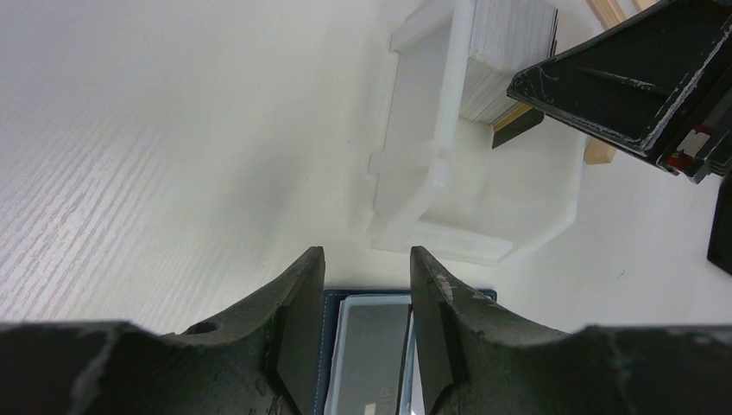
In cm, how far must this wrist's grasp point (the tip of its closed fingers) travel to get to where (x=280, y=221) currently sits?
10.2

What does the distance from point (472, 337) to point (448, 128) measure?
148mm

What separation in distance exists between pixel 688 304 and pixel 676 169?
45.5 centimetres

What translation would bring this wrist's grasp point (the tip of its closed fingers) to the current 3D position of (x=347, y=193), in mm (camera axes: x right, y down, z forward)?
(-15, -29, 106)

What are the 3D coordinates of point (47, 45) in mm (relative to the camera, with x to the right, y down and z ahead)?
(-158, -79, 180)

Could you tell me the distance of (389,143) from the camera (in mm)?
262

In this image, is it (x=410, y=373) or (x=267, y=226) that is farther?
(x=410, y=373)

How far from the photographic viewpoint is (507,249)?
0.28 meters

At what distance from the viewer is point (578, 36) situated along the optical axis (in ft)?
1.20

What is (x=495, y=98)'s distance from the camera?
0.26 m

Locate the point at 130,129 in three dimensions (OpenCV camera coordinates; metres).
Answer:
(-0.128, -0.042, 0.196)

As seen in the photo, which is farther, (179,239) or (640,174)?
(640,174)

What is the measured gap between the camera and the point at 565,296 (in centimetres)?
36.6

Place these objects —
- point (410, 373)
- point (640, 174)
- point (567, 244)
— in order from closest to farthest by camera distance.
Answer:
point (410, 373) < point (567, 244) < point (640, 174)

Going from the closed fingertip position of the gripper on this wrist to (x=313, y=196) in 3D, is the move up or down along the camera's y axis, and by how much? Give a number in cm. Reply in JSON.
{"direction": "up", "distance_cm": 2.6}

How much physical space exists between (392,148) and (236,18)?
124mm

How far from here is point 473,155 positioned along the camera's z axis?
304 millimetres

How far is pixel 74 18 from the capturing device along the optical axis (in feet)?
0.60

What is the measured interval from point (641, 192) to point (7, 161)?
545 mm

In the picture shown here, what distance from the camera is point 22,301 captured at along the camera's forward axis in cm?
17.9

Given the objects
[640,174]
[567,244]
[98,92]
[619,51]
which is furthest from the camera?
[640,174]

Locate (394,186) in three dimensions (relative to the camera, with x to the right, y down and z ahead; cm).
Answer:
(1.4, -1.4, 23.6)

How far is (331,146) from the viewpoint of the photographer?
0.817 ft

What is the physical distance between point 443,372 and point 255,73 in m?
0.21

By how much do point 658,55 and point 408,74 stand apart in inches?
5.46

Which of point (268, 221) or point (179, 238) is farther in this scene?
point (268, 221)

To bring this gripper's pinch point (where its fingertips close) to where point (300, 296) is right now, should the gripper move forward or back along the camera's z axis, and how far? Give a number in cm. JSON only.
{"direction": "back", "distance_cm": 5.4}
